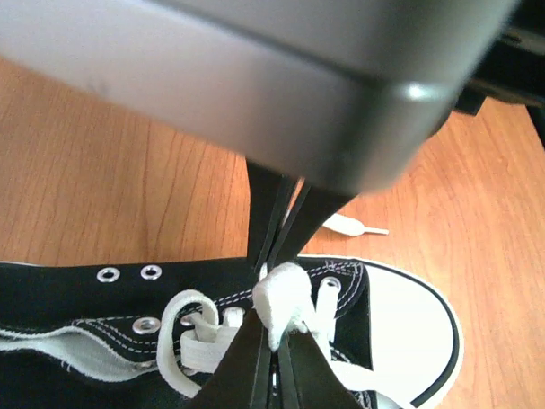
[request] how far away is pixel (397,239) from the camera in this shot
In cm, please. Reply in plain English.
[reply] It's 23.2 centimetres away.
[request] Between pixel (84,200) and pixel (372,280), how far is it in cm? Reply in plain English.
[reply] approx 16.4 centimetres
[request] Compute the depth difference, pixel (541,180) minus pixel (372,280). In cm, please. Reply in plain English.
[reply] Roughly 11.8 centimetres farther from the camera.
